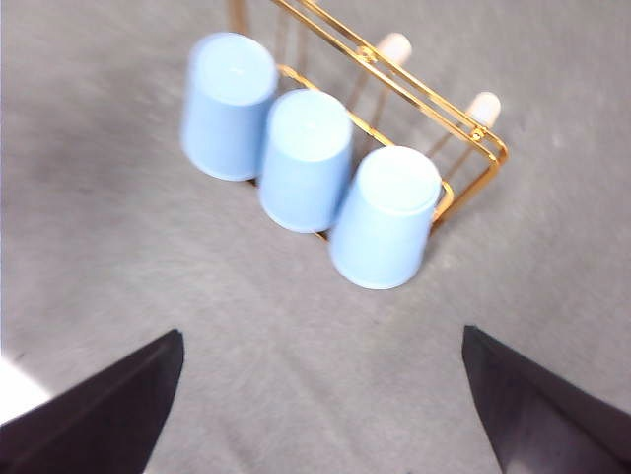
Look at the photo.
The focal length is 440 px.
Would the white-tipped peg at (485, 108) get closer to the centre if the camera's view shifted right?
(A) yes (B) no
A
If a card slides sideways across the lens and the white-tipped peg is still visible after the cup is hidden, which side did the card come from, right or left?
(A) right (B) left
B
